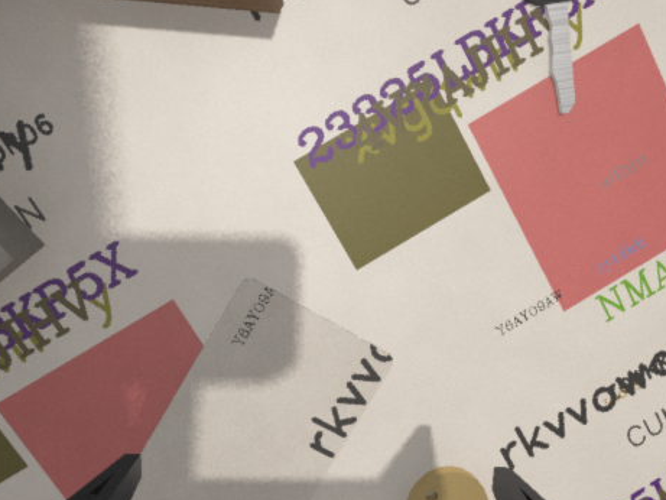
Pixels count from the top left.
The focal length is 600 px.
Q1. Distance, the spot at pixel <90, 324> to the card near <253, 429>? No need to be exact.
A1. 6 centimeters

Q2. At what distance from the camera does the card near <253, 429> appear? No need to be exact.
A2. 19 centimeters

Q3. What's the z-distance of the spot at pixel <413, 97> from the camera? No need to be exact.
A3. 18 centimeters

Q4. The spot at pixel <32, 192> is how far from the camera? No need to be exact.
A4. 17 centimeters

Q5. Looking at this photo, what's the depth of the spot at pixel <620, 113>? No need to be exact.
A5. 19 centimeters

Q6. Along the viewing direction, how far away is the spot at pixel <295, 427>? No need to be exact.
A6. 19 centimeters

